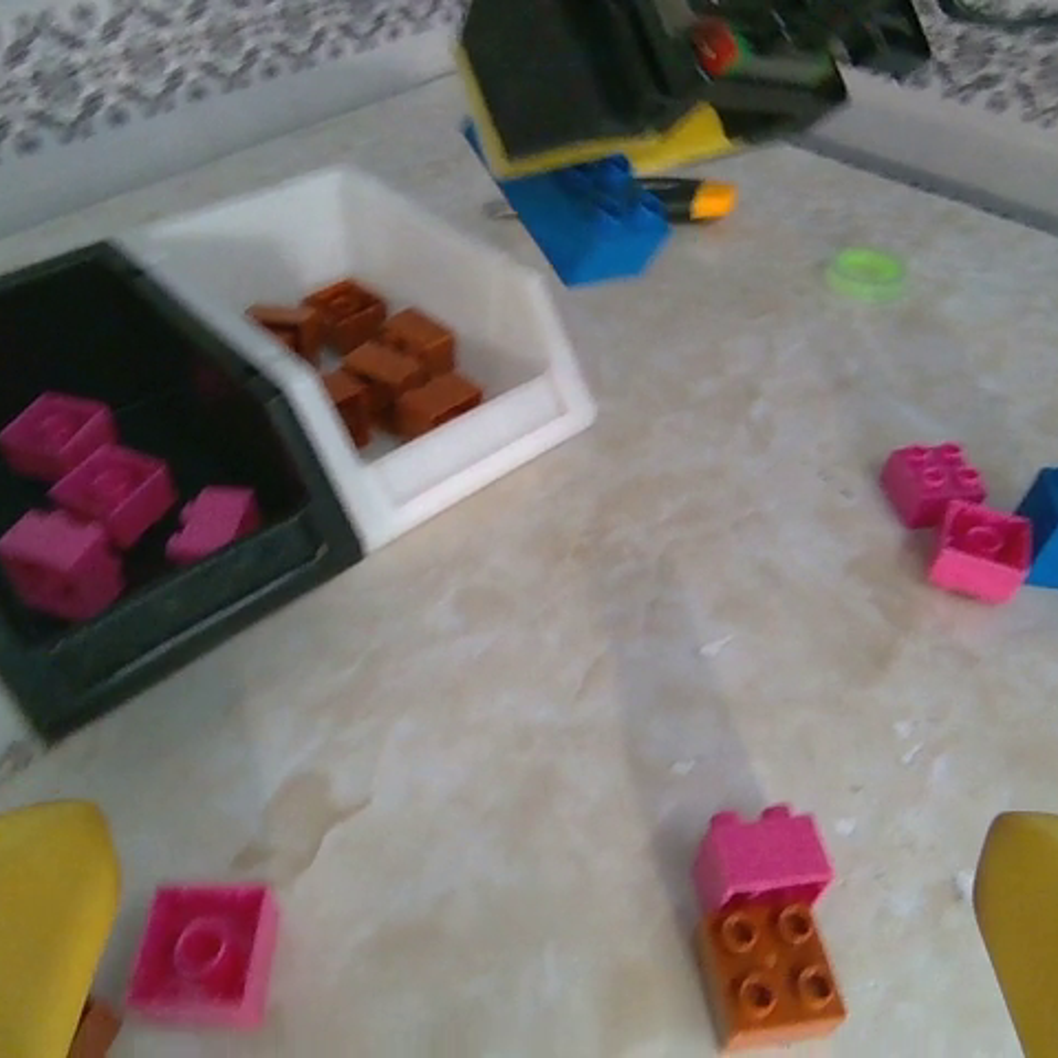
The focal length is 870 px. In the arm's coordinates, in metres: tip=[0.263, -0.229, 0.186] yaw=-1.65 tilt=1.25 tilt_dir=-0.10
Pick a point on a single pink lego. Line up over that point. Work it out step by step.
Single pink lego: pixel (203, 955)
Spot straight below the gripper: below the picture
Gap right in the picture: about -0.083 m
Gap up in the picture: about 0.042 m
Picture right, in the arm's axes = (cos(yaw), sin(yaw)) = (cos(-1.65), sin(-1.65)) = (-0.079, -0.997)
Picture up, in the arm's axes = (-sin(yaw), cos(yaw)) = (0.997, -0.079)
Move = gap right * picture right + gap up * picture up = -0.083 * (-0.079, -0.997) + 0.042 * (0.997, -0.079) = (0.048, 0.079) m
Target = tip + move = (0.263, -0.229) + (0.048, 0.079) = (0.311, -0.150) m
Length of the move = sqrt(0.048^2 + 0.079^2) = 0.092 m
Lined up already (within 0.02 m)? 0.092 >= 0.02, so no
